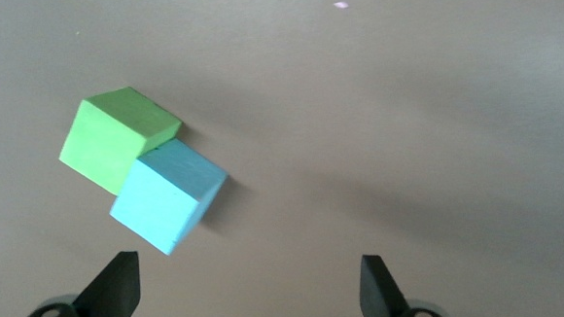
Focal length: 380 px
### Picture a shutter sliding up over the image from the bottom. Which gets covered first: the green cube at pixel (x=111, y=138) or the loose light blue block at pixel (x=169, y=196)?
the loose light blue block

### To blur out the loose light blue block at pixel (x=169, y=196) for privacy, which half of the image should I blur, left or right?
left

